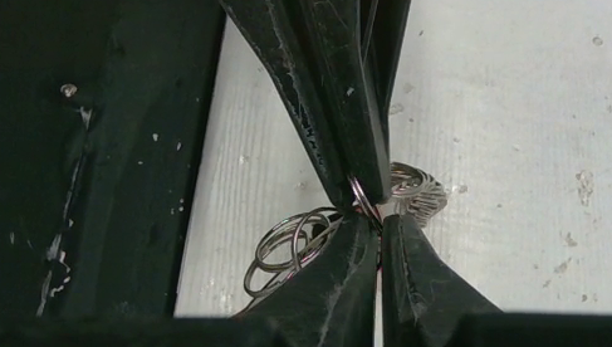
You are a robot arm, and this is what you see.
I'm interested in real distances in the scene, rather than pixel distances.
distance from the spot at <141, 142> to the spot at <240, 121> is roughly 0.056 m
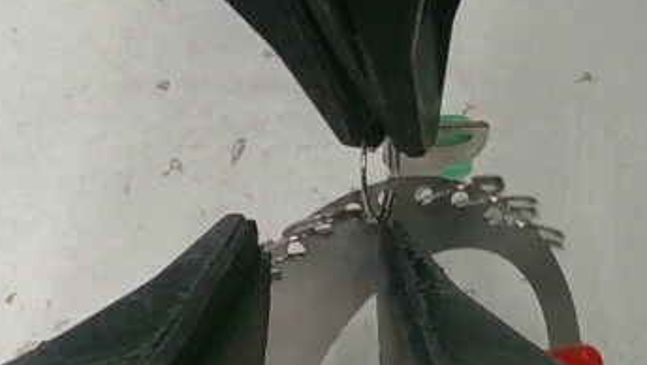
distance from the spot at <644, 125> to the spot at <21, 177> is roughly 0.223 m
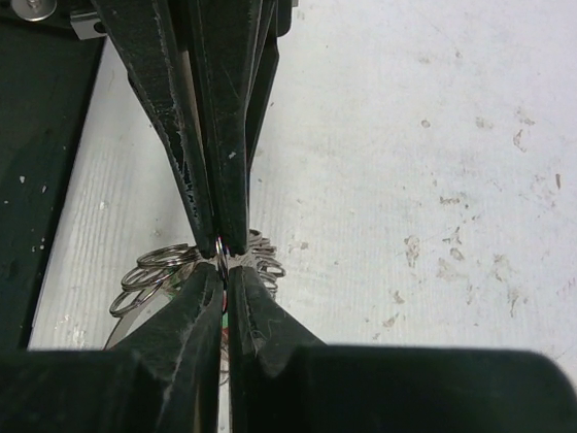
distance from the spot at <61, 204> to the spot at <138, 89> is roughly 0.183 m
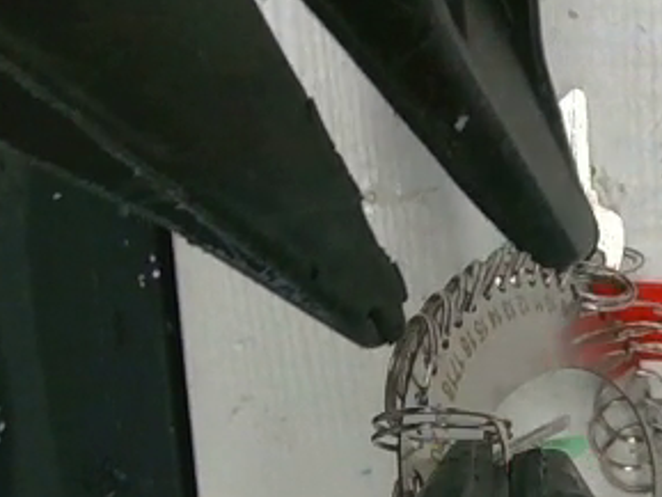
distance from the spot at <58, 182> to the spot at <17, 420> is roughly 0.073 m
